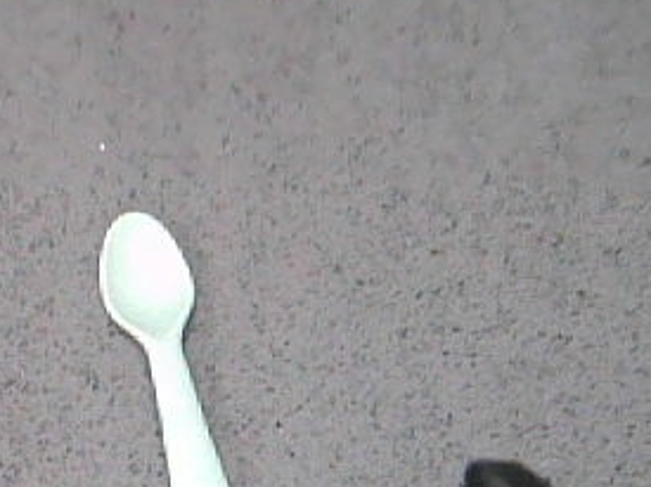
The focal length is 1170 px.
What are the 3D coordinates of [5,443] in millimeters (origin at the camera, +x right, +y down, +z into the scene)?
(-106, 67, 381)

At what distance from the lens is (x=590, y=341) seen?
0.424m

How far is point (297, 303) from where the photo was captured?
0.424m

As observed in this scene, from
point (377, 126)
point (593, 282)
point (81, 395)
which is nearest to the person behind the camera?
point (81, 395)

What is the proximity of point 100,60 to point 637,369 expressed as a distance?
244 millimetres

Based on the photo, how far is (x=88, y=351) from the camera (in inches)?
15.91

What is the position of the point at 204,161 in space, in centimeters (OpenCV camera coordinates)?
(-4.7, -3.2, 46.0)

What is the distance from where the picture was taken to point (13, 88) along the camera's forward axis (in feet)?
1.560

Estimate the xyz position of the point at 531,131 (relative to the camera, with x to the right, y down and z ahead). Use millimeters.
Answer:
(81, -45, 483)

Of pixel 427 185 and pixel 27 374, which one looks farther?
pixel 427 185

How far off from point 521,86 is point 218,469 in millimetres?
217

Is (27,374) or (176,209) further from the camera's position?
(176,209)

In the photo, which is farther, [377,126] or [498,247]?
[377,126]

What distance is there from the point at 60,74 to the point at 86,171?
55 mm

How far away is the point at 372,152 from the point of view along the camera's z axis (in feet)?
1.540

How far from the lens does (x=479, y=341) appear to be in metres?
0.420

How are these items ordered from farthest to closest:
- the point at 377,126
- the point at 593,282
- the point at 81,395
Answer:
the point at 377,126 > the point at 593,282 > the point at 81,395

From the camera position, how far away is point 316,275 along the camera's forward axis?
0.432 meters

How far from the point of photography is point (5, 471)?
1.230 feet

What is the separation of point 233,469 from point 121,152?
0.143 meters

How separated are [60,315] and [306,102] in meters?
0.140

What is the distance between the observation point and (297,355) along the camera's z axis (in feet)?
1.347

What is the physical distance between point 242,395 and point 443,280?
8.8 cm
